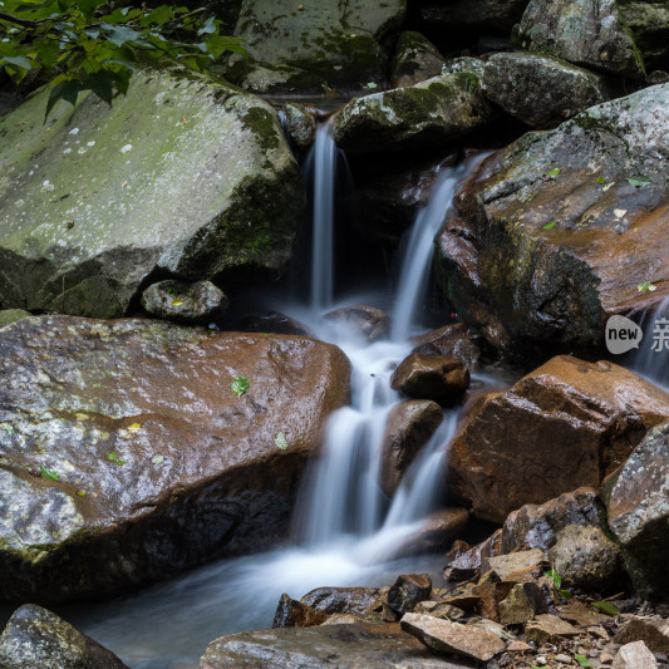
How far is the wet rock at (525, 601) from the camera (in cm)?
320.5
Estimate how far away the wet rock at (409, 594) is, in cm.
362.4
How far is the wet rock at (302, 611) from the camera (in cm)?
386.9
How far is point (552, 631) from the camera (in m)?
3.023
